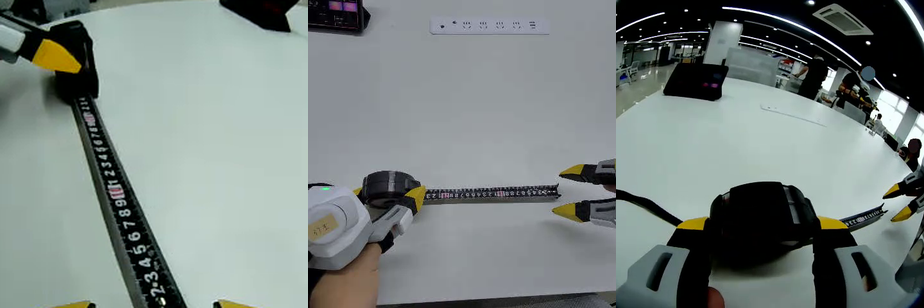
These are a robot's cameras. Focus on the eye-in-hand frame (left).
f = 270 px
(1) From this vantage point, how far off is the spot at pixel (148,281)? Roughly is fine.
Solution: 15 centimetres
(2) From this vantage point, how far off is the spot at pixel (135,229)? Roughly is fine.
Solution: 17 centimetres
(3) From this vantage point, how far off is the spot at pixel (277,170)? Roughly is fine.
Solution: 22 centimetres
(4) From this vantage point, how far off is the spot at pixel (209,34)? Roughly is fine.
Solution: 42 centimetres
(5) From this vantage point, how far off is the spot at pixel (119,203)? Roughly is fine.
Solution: 19 centimetres
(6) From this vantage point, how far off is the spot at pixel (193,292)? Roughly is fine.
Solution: 15 centimetres
